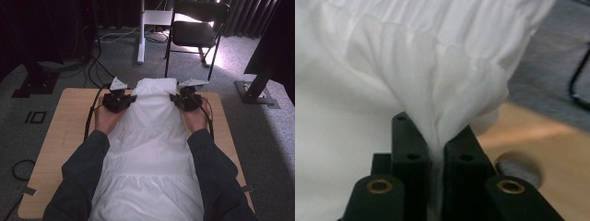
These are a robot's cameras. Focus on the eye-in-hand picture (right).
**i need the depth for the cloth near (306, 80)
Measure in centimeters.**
Roughly 10.6 cm.

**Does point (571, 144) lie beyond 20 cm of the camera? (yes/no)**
Yes.

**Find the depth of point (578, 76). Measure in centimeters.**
Roughly 124.4 cm.

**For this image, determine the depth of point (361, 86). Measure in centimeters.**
Roughly 10.0 cm.

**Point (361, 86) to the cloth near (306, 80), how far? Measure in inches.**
Roughly 0.9 in.

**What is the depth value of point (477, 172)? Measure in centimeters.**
Roughly 7.7 cm.

